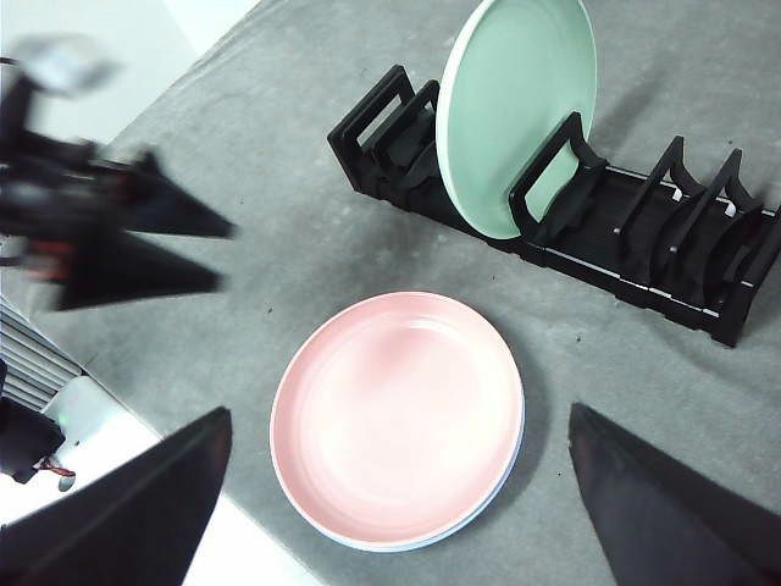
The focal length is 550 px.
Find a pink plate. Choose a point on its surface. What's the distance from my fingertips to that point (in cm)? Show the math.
Where the fingertips would meet: pixel (404, 423), depth ≈ 12.3 cm
Pink plate: pixel (397, 415), depth ≈ 44.2 cm
Forward = object depth − fingertip depth = 44.2 − 12.3 = 31.9 cm
Right of the fingertips ≈ -0.3 cm
Down from the fingertips ≈ 7.1 cm
Total distance = √(forward² + right² + down²) = √(31.9² + (-0.3)² + 7.1²) = 32.7 cm
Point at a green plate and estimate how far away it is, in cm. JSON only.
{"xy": [521, 64], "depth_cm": 44.1}
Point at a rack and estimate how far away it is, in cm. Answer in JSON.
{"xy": [705, 259], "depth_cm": 41.5}
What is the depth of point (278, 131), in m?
0.732
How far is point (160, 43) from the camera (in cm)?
151.6
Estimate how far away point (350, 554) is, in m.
0.402
